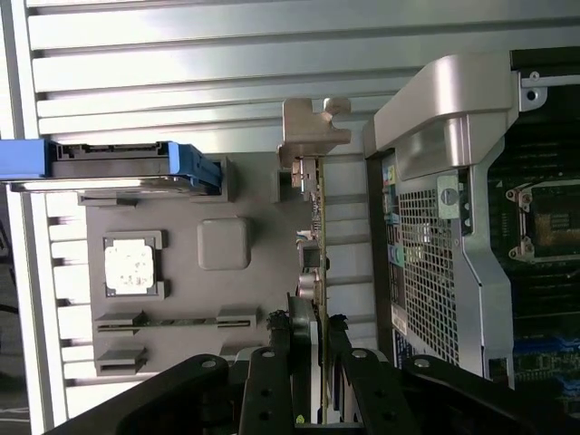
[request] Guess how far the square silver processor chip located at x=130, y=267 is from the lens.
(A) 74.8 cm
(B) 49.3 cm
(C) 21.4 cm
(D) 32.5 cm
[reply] D
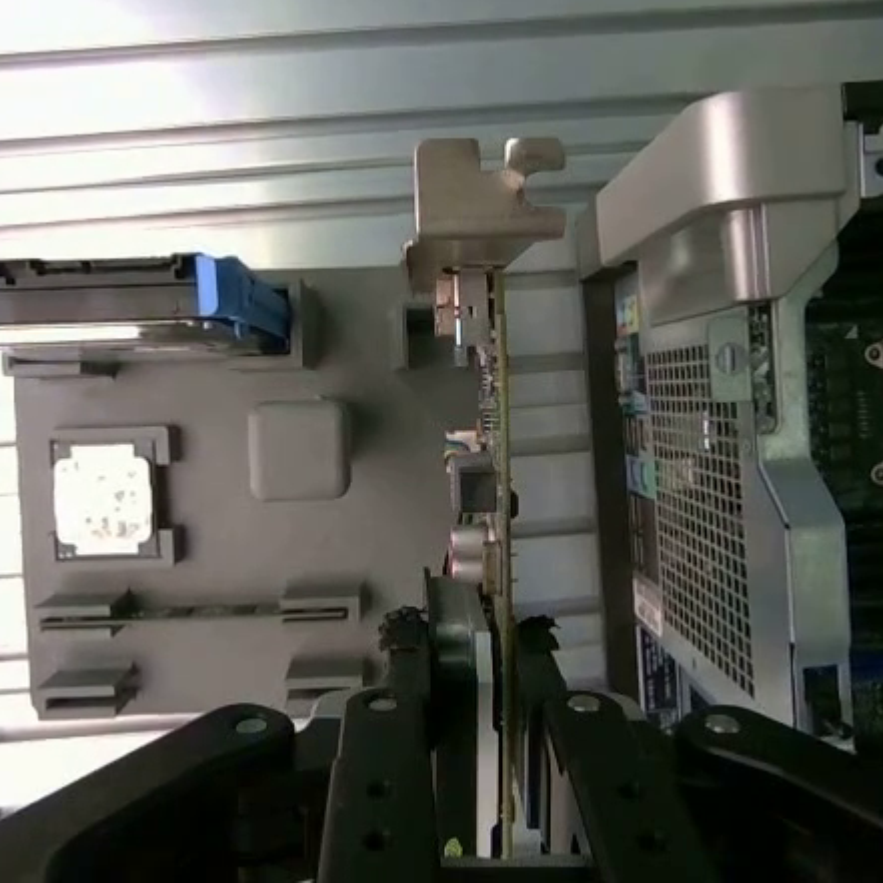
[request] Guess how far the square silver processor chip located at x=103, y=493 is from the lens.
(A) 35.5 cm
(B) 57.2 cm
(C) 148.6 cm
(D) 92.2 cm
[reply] A
